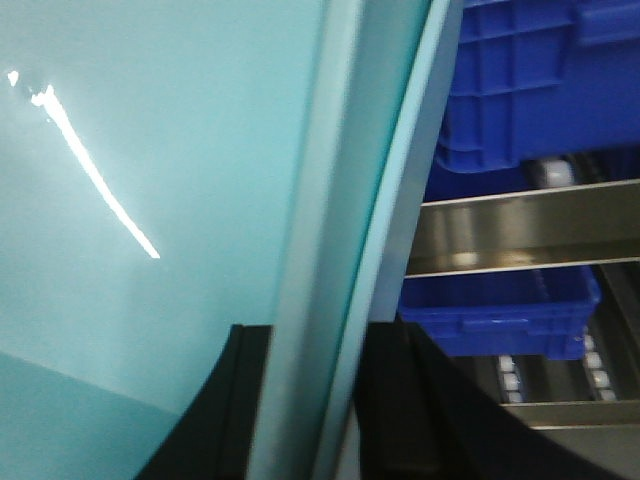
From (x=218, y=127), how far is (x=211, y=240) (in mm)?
42

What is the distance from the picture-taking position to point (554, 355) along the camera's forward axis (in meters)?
0.831

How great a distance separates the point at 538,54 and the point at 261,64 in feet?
0.936

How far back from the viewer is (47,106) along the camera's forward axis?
0.596 ft

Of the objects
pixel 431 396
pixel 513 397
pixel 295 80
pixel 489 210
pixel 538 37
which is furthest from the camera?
pixel 513 397

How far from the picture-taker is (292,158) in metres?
0.174

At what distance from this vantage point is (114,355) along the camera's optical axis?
0.198 meters

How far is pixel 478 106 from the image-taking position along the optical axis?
1.358ft

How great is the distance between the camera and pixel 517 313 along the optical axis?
787 millimetres

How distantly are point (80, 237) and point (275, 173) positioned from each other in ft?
0.273

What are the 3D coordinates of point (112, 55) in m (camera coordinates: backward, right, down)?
(-0.176, -0.073, -0.060)

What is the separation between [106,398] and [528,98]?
1.212 ft

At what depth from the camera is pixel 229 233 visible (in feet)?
0.608

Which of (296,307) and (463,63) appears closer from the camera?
(296,307)

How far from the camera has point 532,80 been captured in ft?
1.286

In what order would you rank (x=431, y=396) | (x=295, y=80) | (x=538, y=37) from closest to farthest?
1. (x=431, y=396)
2. (x=295, y=80)
3. (x=538, y=37)

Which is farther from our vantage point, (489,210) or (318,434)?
(489,210)

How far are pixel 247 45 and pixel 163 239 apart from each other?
0.256 feet

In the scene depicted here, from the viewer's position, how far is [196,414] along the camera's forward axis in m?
0.080

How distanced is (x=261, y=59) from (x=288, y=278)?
4.34 inches

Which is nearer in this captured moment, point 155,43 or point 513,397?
point 155,43

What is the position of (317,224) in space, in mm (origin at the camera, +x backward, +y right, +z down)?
(-84, 0, 0)

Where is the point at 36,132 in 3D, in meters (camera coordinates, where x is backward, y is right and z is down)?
(-0.183, -0.103, -0.033)
